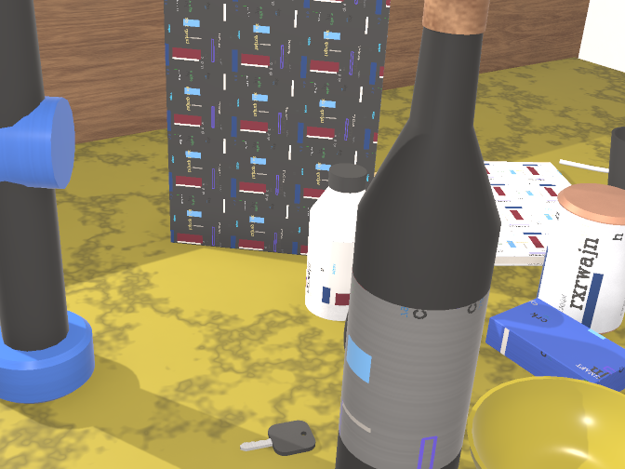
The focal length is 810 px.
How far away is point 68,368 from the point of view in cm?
55.5

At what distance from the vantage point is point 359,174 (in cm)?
63.0

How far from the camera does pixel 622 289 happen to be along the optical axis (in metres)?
0.65

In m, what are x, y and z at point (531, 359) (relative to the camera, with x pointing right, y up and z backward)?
(0.167, -0.095, -0.610)

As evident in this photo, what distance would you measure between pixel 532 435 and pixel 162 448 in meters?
0.24

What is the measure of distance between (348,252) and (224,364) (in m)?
0.13

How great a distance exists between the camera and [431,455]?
45.3 centimetres

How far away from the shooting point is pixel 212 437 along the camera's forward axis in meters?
0.54

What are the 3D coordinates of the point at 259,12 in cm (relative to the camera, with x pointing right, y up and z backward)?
(-4.3, 18.2, -66.5)

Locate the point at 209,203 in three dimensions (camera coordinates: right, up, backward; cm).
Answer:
(-9.4, 2.9, -74.9)

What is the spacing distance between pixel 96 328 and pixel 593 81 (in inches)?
40.96

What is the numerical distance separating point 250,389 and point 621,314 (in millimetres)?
317

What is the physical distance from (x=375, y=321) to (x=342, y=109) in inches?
12.32

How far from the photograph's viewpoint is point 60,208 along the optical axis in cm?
82.4

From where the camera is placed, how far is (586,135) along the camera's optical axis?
1119mm

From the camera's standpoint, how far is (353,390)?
45.3 centimetres

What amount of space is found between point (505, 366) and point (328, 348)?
13.8cm

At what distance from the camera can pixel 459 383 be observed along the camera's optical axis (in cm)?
43.8

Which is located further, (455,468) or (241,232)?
(241,232)
